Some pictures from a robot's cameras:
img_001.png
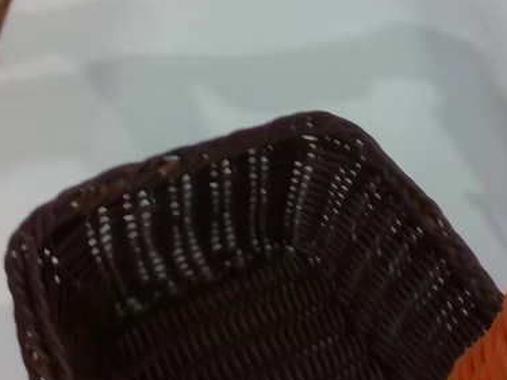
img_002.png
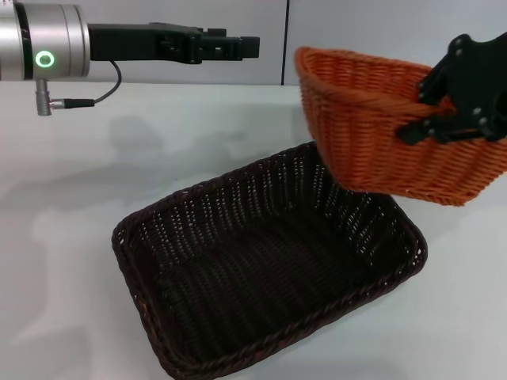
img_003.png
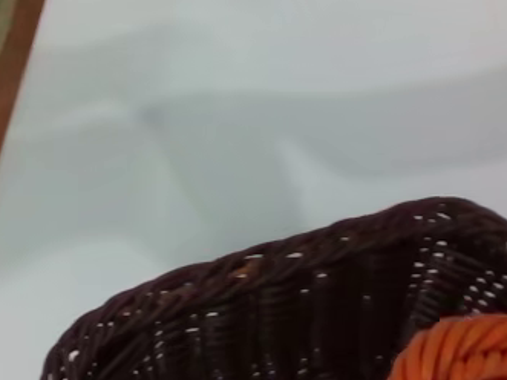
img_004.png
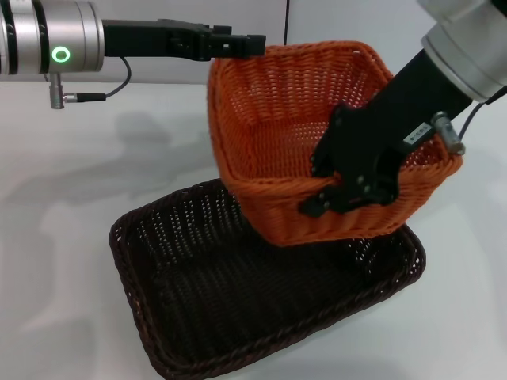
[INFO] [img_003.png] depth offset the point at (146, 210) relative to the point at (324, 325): 9 centimeters
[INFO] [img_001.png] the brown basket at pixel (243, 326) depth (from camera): 47 centimeters
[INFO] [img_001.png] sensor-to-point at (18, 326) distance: 38 centimeters
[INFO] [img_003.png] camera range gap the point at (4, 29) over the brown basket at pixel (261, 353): 125 centimeters
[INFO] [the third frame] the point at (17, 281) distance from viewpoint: 46 centimeters
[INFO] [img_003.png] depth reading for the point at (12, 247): 48 centimeters
